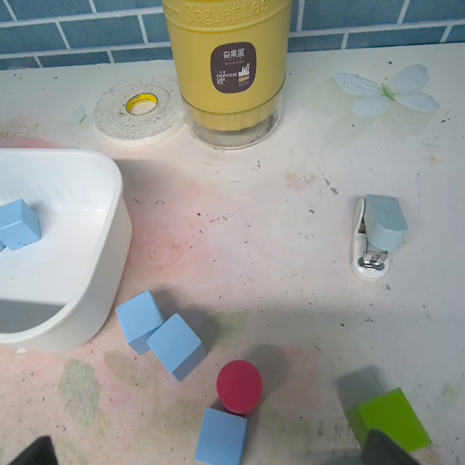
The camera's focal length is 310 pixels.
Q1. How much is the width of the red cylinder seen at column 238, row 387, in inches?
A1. About 1.2 inches.

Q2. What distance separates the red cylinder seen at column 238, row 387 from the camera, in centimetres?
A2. I'd estimate 20.2 centimetres.

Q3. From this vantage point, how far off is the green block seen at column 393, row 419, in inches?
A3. Somewhere near 7.2 inches.

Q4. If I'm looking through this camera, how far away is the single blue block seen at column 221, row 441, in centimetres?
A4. Around 20.2 centimetres.

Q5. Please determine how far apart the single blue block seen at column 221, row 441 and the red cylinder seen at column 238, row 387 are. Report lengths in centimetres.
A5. 3.4 centimetres or so.

